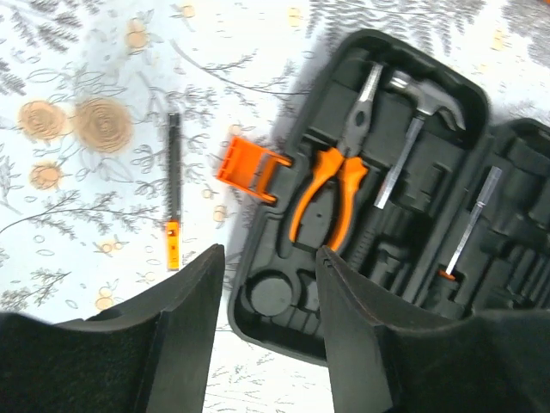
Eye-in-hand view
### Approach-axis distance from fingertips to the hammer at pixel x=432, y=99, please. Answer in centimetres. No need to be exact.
15 centimetres

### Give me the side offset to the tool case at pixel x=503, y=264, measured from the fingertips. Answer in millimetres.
208 millimetres to the right

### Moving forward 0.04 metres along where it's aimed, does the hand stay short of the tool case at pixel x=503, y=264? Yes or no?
yes

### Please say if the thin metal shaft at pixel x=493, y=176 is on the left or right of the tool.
right

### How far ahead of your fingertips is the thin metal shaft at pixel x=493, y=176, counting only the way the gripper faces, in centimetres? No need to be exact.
12 centimetres

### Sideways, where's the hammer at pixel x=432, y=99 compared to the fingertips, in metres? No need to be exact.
0.13 metres to the right

